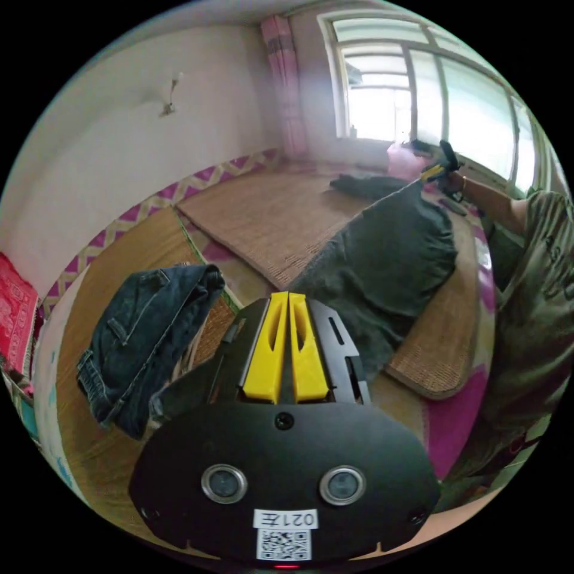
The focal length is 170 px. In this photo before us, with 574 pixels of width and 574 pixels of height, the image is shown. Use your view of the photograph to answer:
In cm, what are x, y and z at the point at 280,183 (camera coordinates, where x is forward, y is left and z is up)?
(111.8, 7.3, 80.8)

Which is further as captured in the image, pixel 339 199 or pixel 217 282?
pixel 339 199

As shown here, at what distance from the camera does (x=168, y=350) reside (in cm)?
26.1

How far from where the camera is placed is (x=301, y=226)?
62.4 centimetres

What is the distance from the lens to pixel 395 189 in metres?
0.662

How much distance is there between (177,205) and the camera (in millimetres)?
1250

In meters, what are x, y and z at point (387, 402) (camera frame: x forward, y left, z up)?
(0.237, -0.176, -0.199)

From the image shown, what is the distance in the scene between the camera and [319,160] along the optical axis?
172.4cm

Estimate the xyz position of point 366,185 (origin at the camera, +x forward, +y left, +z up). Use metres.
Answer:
(0.728, -0.395, 0.553)

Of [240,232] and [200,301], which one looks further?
[240,232]

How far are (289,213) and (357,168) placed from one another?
1.283 metres

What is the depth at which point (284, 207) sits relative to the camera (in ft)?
2.548

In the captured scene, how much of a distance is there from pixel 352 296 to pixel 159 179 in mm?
2051

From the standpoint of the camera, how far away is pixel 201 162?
4.516 ft

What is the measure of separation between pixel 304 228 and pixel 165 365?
60.1 cm

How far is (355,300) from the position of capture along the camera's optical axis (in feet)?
1.206

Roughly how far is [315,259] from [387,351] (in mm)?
293

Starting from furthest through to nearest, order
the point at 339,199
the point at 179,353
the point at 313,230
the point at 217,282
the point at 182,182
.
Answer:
the point at 182,182
the point at 339,199
the point at 313,230
the point at 217,282
the point at 179,353

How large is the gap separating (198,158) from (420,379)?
7.591ft

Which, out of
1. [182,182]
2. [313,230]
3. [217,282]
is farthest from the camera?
[182,182]

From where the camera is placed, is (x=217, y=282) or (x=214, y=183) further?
(x=214, y=183)

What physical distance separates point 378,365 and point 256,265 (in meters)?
0.402

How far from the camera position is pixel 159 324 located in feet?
0.858
